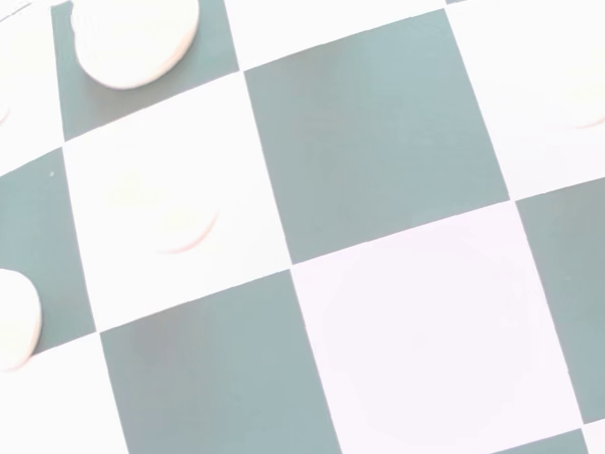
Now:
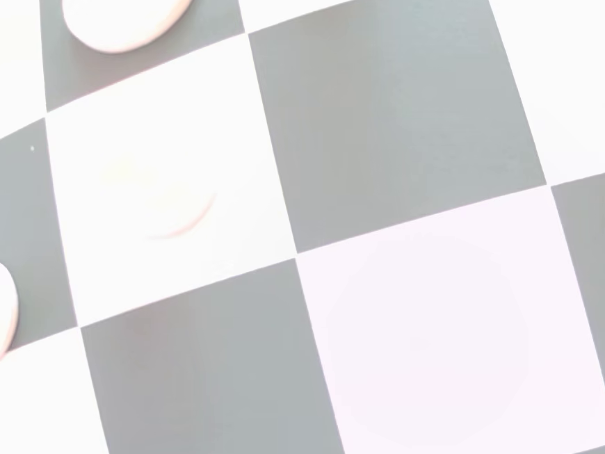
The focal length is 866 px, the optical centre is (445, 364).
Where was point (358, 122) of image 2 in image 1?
[345, 147]
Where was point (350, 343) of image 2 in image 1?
[340, 343]
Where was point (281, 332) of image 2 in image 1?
[278, 335]
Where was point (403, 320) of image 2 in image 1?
[386, 321]
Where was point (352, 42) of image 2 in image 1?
[338, 75]
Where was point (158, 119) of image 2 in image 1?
[167, 146]
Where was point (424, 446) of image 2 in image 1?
[406, 434]
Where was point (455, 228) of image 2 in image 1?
[431, 239]
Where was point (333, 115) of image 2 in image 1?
[323, 141]
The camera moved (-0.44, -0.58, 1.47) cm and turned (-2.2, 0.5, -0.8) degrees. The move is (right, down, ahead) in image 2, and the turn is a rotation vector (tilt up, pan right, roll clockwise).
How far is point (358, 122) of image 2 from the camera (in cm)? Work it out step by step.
In image 1: (345, 147)
Lens distortion: too large to triangulate
Depth ≈ 12.1 cm
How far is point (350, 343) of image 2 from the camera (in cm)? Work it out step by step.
In image 1: (340, 343)
Lens distortion: small
Corrected for the turn = (340, 343) rotated by (2.2, -0.5, 0.8) degrees = (333, 308)
Parallax in y = 308 − 343 = -35 px
Pixels from centre = 308 − 364 = -56 px
Depth = (focal length × move down − pixels from centre × move ahead) / parallax = (866 × (-0.58) − (-56) × 1.47) / (-35) = (-502.28 − (-82.32)) / (-35) = -419.96 / (-35) = 12.0 cm
